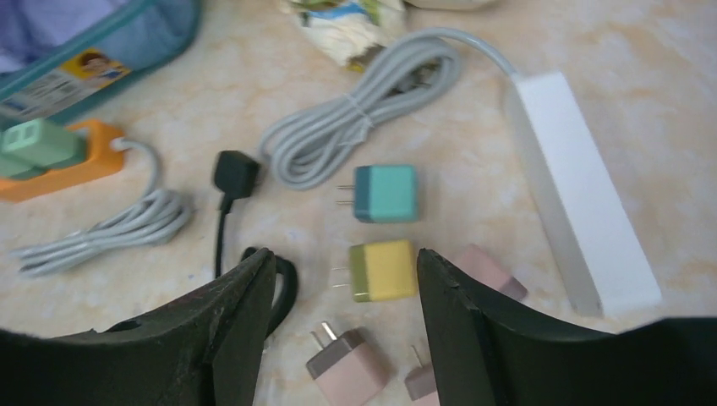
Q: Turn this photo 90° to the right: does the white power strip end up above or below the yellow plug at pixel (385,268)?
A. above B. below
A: B.
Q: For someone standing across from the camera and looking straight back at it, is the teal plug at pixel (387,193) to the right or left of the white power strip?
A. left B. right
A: B.
